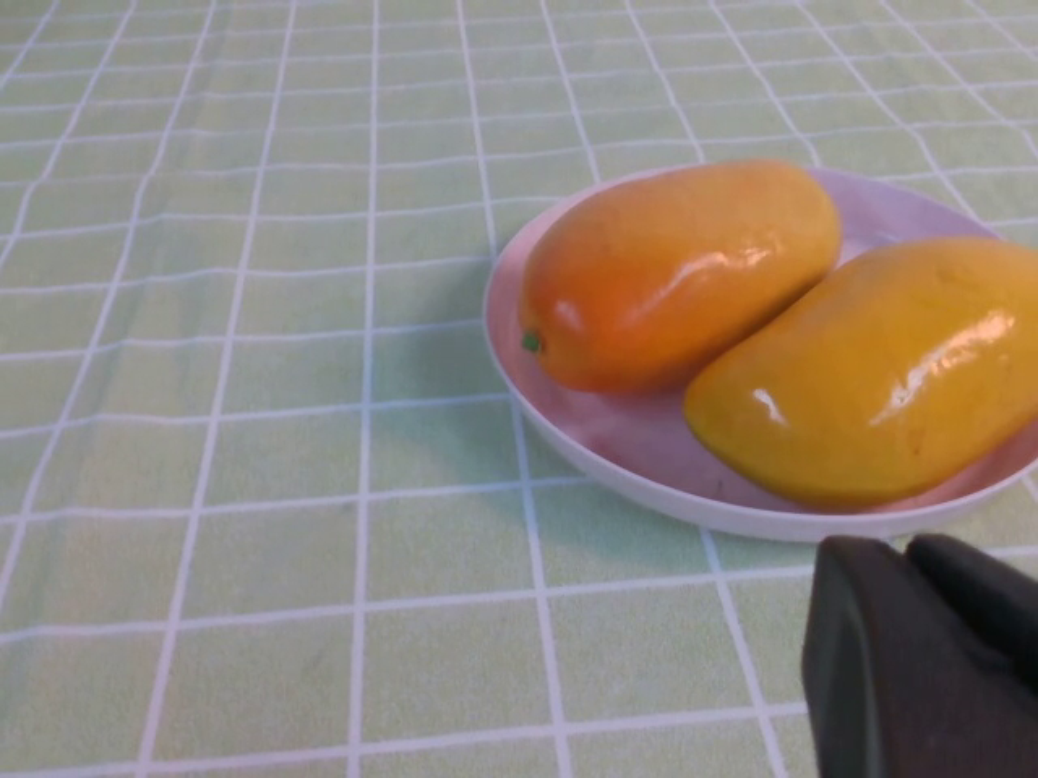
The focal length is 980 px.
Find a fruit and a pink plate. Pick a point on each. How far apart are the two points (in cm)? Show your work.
Fruit: pixel (672, 263), depth ~ 27.7 cm
Pink plate: pixel (636, 446), depth ~ 29.7 cm
Gap in the image plane ~ 5.3 cm
Depth gap = 29.7 - 27.7 = 2.0 cm
Total distance = sqrt(gap in the image plane**2 + depth gap**2) = sqrt(5.3**2 + 2.0**2) = 5.7 cm
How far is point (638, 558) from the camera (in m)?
0.267
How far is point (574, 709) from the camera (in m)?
0.235
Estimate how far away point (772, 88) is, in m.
0.477
